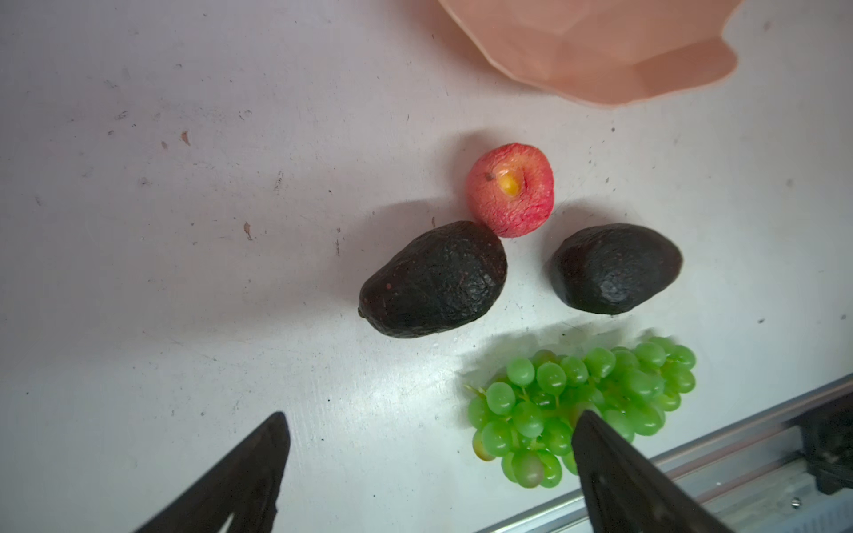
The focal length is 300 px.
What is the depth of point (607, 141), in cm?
23.9
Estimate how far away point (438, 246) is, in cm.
16.4
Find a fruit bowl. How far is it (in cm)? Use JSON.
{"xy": [605, 52], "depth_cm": 22.3}
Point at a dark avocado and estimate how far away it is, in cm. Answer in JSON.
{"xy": [436, 287], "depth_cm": 16.1}
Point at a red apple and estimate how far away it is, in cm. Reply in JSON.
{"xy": [511, 176], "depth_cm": 17.9}
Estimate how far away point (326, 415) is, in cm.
20.0
